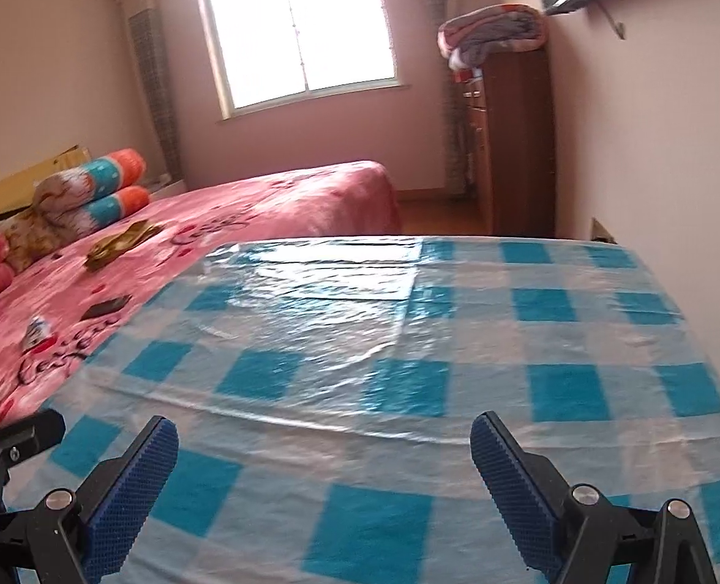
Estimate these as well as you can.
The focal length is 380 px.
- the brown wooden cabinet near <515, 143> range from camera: 1413 mm.
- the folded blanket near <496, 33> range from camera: 1154 mm.
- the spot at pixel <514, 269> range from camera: 378 mm.
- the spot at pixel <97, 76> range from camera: 2127 mm.
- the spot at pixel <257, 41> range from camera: 2422 mm.
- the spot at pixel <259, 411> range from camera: 242 mm.
